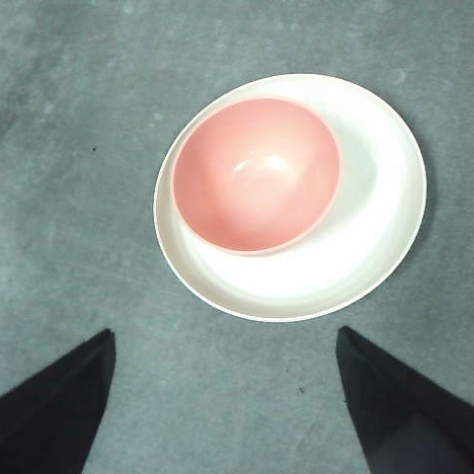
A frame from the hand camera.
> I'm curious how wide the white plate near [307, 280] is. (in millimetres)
199 mm
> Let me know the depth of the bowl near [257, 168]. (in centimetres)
36.7 cm
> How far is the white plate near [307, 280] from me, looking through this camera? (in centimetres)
32.2 cm
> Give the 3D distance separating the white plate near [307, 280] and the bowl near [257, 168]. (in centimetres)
10.5 cm
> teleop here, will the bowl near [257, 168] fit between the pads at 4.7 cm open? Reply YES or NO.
NO
